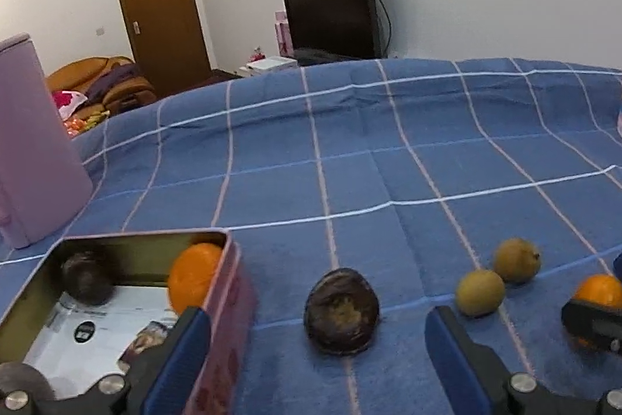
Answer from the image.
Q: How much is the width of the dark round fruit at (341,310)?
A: 3.6 centimeters
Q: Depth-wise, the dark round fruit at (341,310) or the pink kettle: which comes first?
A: the dark round fruit
